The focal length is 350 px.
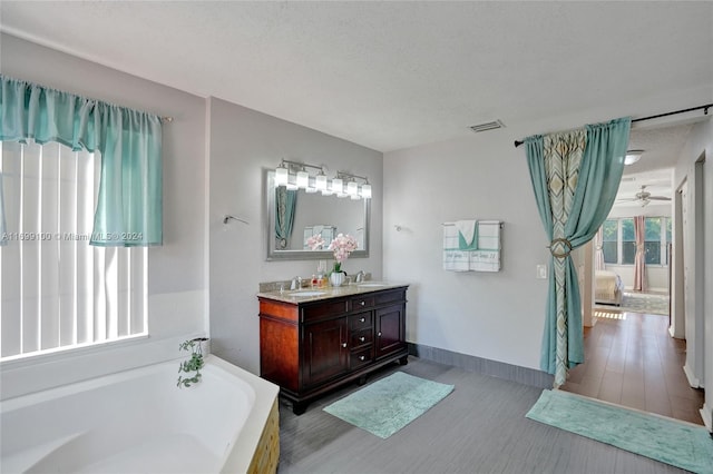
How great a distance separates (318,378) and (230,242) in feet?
4.51

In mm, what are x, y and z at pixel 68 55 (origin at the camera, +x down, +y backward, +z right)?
(-1161, -2229, -1835)

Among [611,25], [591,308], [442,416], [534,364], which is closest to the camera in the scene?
[611,25]

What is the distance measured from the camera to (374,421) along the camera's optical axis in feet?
8.79

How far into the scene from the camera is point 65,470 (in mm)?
1956

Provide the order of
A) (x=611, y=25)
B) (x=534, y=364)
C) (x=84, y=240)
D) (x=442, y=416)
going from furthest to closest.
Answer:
(x=534, y=364) → (x=442, y=416) → (x=84, y=240) → (x=611, y=25)

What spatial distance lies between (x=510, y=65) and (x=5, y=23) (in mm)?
2999

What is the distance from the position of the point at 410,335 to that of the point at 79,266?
3363mm

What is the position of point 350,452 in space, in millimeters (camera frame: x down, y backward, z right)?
(1418, -2301, -40)

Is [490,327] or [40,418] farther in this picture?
[490,327]

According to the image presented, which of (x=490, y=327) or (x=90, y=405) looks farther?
(x=490, y=327)

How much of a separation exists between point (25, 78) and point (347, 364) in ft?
10.0

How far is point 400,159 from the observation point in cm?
445

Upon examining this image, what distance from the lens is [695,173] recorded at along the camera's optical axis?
3.16 m

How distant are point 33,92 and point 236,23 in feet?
4.17

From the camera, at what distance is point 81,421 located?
2.10m

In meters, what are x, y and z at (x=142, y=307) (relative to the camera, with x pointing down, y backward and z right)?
(0.51, -2.54, -1.55)

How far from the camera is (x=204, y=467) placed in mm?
2049

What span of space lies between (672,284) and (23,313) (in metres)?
7.11

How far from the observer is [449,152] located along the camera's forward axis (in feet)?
13.1

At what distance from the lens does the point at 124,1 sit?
1730 mm

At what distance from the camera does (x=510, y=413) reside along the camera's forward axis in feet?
9.30
